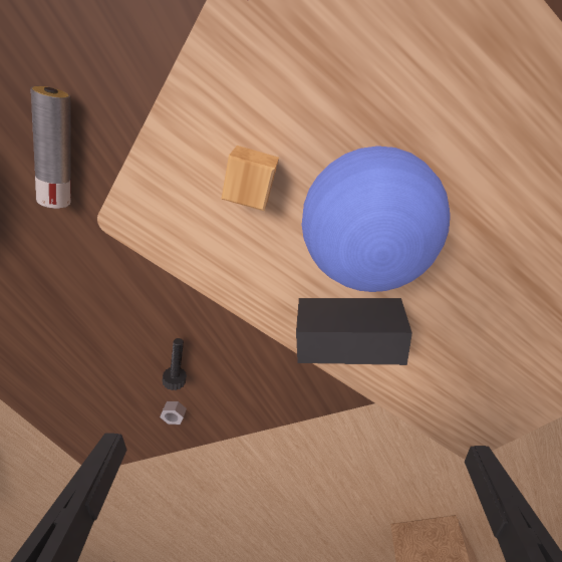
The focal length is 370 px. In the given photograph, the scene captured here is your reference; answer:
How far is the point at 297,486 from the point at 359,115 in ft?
5.457

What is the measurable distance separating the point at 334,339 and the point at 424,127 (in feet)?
0.432

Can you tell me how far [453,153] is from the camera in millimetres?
206

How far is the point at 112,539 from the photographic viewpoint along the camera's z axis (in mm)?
2005

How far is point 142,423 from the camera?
1.197 ft

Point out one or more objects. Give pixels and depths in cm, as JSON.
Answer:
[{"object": "cube", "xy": [249, 178], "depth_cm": 19.8}, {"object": "battery", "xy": [51, 146], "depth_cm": 20.7}, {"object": "nut", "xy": [173, 412], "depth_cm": 33.6}, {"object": "bolt", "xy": [175, 372], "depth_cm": 30.3}, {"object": "block", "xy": [352, 331], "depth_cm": 23.3}, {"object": "ball", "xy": [375, 219], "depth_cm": 15.7}]

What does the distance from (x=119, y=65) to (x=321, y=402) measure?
0.282 m

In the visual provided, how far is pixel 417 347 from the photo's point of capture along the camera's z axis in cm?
28.2

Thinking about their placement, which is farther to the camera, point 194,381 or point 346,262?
point 194,381

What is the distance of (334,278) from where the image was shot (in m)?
0.187

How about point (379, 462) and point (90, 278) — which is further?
point (379, 462)

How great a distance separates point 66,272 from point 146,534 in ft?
7.183

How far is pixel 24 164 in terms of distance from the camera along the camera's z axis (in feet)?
0.764

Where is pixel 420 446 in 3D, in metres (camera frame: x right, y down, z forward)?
(0.506, 0.597, 1.353)

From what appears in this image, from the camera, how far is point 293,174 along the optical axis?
0.220 meters

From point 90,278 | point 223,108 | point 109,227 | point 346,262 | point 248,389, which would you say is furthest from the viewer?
point 248,389

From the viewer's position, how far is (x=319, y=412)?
1.094 ft

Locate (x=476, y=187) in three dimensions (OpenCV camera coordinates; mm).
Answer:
(112, -54, 215)
